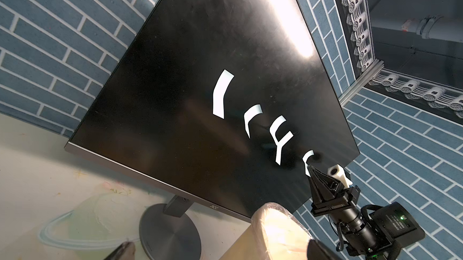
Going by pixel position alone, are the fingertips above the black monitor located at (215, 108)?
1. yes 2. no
2. no
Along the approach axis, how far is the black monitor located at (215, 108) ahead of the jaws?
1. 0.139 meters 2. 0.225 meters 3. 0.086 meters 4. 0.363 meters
2. 0.225 meters
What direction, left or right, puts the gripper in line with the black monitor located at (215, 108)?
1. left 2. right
1. left
